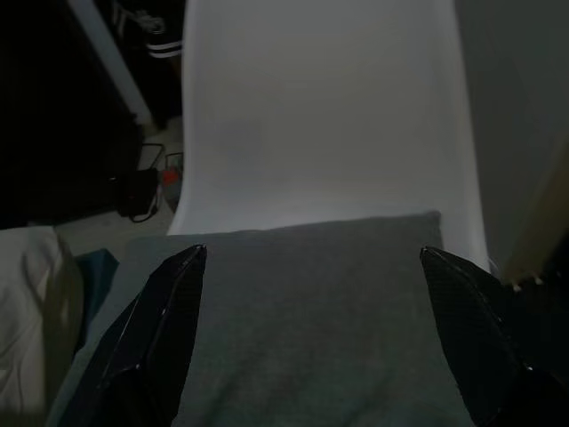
Give the pixel coordinates of any grey fabric. If it isn't there, say 'skip'. Answer: column 302, row 321
